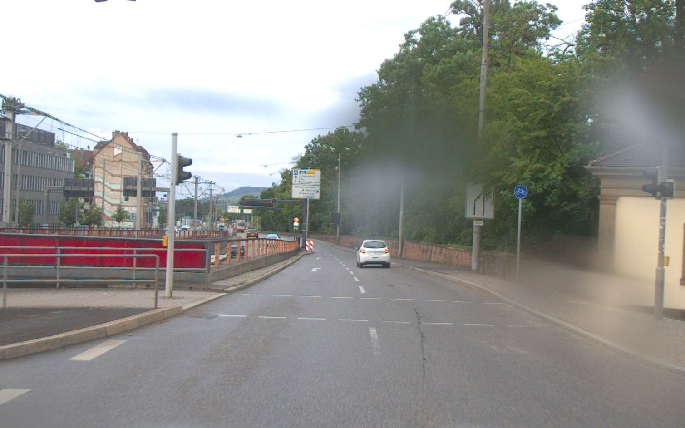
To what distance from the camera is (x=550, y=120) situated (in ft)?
92.4

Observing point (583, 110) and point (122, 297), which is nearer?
point (122, 297)

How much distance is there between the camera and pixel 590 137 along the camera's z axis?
1107 inches

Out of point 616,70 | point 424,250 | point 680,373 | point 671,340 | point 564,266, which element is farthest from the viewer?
point 424,250

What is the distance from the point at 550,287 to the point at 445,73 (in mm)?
33114

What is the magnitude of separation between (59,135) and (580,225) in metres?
27.8

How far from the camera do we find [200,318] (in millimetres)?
12520

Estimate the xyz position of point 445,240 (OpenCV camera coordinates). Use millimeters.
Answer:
(7109, 1725, 50347)

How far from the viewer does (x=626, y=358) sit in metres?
9.01

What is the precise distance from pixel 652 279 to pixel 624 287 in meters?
0.82

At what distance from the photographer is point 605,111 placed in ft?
93.8

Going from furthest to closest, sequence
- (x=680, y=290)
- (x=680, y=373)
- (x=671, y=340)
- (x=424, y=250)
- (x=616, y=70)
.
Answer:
(x=424, y=250)
(x=616, y=70)
(x=680, y=290)
(x=671, y=340)
(x=680, y=373)

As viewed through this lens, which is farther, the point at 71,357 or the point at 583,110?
the point at 583,110

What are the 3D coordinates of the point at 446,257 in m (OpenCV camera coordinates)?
(6.60, 2.60, 46.31)

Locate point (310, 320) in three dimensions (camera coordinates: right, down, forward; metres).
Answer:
(-0.56, 1.75, 12.68)

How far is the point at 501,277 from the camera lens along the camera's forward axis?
1065 inches

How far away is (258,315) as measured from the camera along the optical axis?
13294mm

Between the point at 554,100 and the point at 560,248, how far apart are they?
5.52 metres

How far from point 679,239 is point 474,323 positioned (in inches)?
481

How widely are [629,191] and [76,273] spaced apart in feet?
53.6

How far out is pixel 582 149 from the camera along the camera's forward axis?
1041 inches

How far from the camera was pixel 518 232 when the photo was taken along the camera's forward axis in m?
32.7

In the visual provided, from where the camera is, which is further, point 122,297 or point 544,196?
point 544,196
